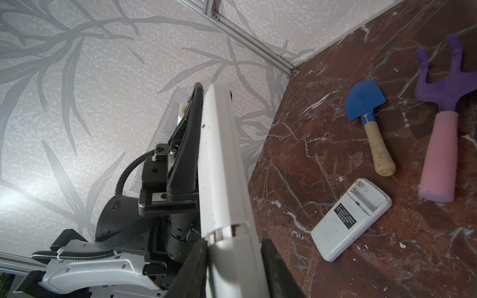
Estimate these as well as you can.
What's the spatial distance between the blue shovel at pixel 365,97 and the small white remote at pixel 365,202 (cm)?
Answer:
It's about 19.3 centimeters.
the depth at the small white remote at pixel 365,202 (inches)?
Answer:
Around 9.8 inches.
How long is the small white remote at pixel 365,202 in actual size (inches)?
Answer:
It's 5.2 inches long.
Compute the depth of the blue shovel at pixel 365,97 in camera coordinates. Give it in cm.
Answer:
32.4 centimeters or so.
